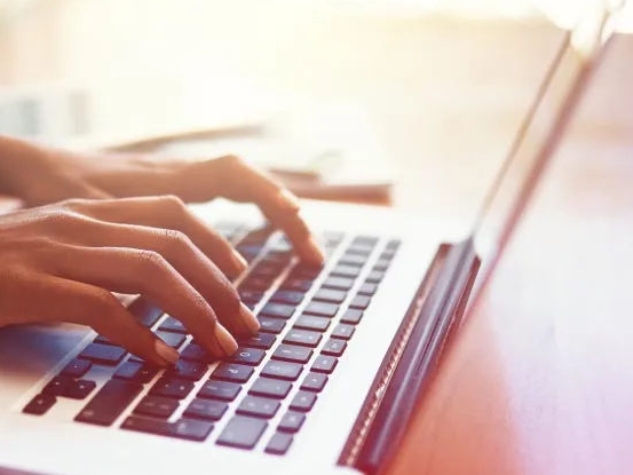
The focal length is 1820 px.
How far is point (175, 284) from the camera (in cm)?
74.6
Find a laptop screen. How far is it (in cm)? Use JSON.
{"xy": [591, 36], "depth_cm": 86.7}
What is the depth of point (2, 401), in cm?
70.3
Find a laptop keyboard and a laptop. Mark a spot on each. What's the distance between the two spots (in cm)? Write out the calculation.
Laptop keyboard: pixel (260, 361), depth ≈ 74.1 cm
Laptop: pixel (243, 403), depth ≈ 69.9 cm
Difference in the image plane ≈ 1.5 cm
Depth difference = 74.1 - 69.9 = 4.2 cm
Straight-line distance = √(difference in the image plane² + depth difference²) = √(1.5² + 4.2²) = 4.5 cm
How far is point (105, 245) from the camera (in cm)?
77.3
